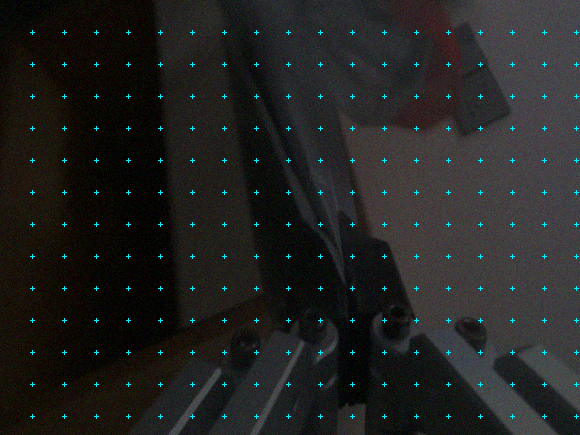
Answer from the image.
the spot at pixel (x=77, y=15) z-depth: 49 cm
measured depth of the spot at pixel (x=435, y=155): 61 cm
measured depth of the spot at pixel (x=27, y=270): 42 cm
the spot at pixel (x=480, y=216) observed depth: 56 cm
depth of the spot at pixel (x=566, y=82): 59 cm
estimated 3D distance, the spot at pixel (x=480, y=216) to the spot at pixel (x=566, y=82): 25 cm
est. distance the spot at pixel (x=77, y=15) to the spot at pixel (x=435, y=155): 59 cm
